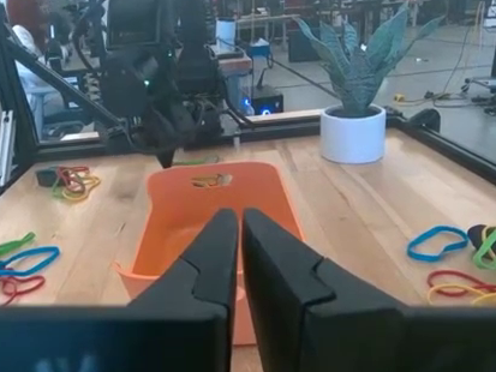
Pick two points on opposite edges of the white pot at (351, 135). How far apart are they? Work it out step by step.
True size ≈ 9.4 cm
Edges: (321, 134), (384, 134)
Size in pixels = 384 − 321 = 63 px
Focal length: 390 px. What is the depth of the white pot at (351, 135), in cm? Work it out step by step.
Depth = focal length × true size / size in pixels = 390 × 9.4 / 63 = 58.2 cm
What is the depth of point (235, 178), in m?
0.444
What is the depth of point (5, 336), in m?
0.035
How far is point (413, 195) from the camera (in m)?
0.497
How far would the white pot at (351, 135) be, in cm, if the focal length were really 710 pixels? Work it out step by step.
Depth = focal length × true size / size in pixels = 710 × 9.4 / 63 = 105.9 cm
